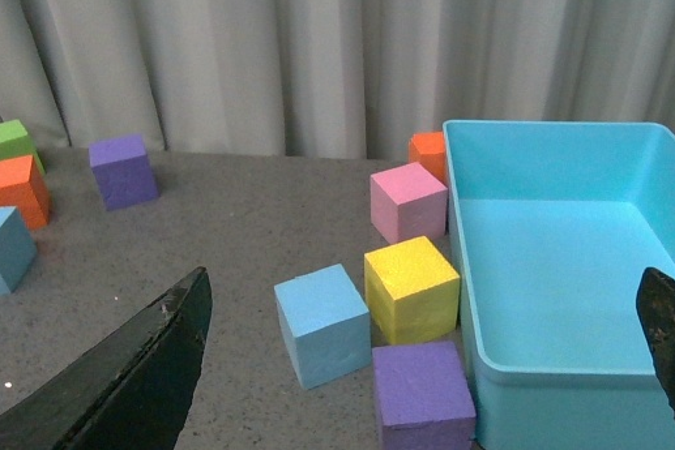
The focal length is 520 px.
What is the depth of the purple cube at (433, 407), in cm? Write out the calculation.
Real size ≈ 6.1 cm
Opposite edges: (376, 412), (473, 404)
Size in pixels = √((473 - 376)² + (412 - 404)²) = 97 px
Depth = focal length × real size / size in pixels = 520 × 6.1 / 97 = 32.7 cm
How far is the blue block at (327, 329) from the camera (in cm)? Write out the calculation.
Real size ≈ 8.3 cm
Opposite edges: (308, 275), (343, 374)
Size in pixels = √((343 - 308)² + (374 - 275)²) = 105 px
Depth = focal length × real size / size in pixels = 520 × 8.3 / 105 = 41.1 cm
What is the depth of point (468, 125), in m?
0.584
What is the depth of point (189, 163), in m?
0.695
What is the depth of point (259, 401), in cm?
39.4
